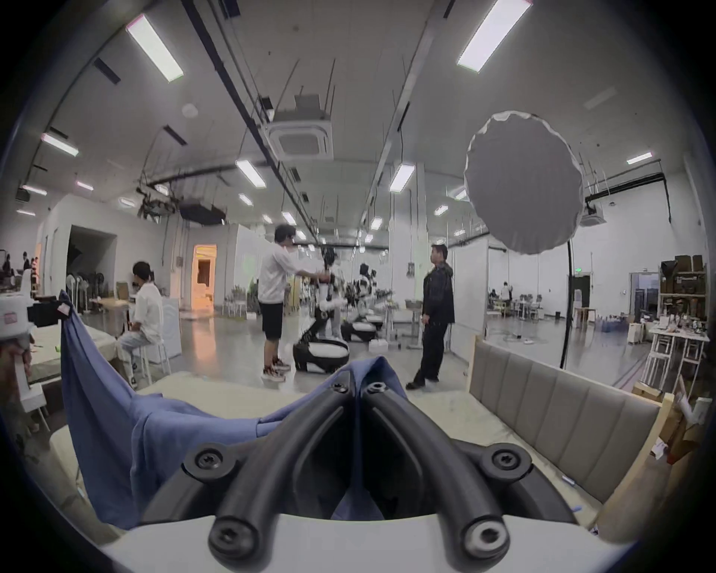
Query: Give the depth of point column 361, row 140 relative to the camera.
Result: 5.245 meters
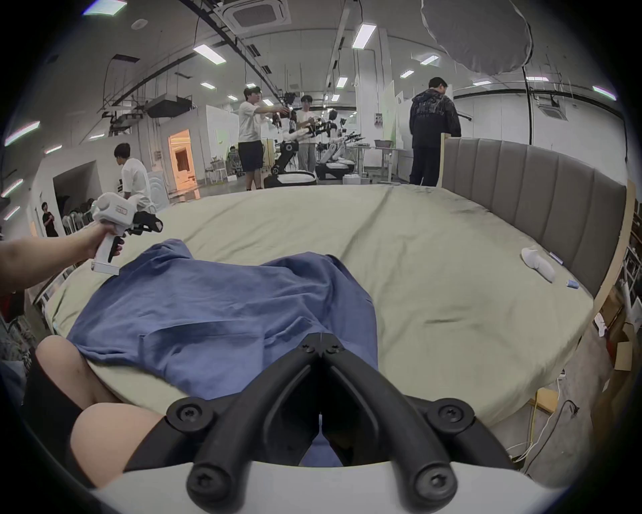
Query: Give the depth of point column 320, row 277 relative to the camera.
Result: 0.261 meters
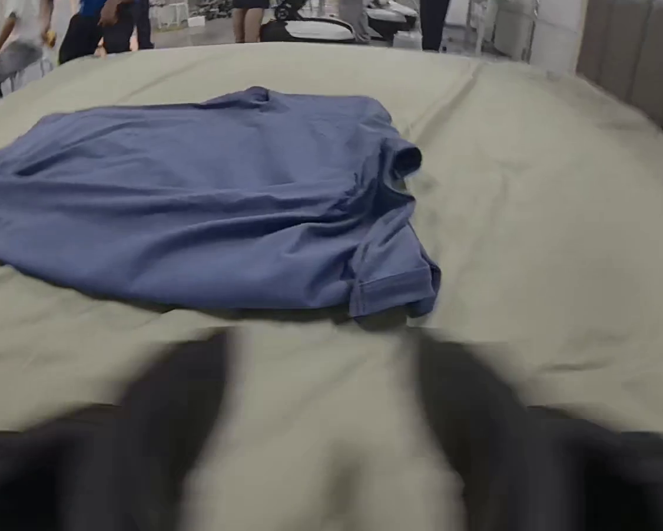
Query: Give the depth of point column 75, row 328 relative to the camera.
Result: 0.188 meters
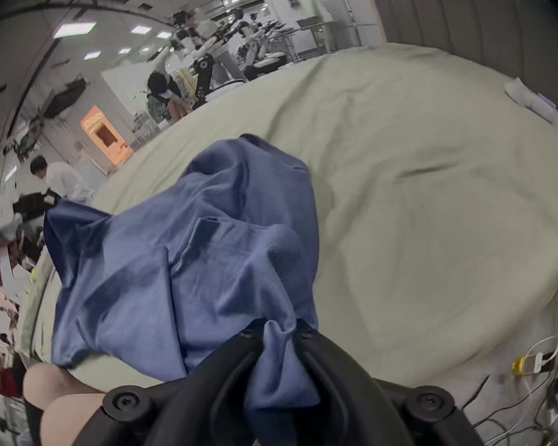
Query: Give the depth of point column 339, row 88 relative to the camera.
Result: 0.331 meters
